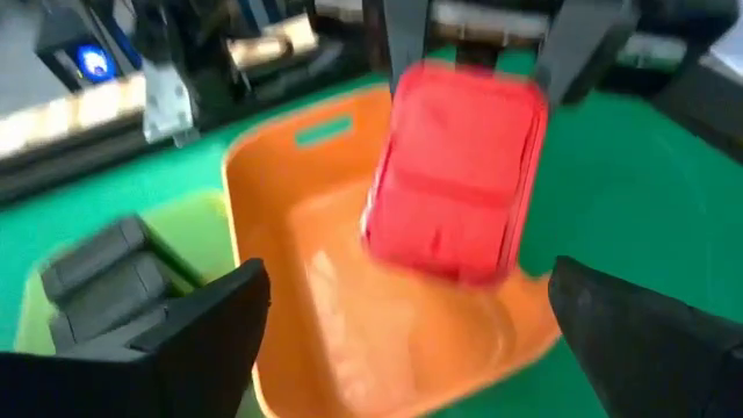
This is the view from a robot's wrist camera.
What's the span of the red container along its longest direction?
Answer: ~6.3 cm
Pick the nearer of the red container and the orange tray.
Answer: the red container
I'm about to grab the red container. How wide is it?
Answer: ~4.4 cm
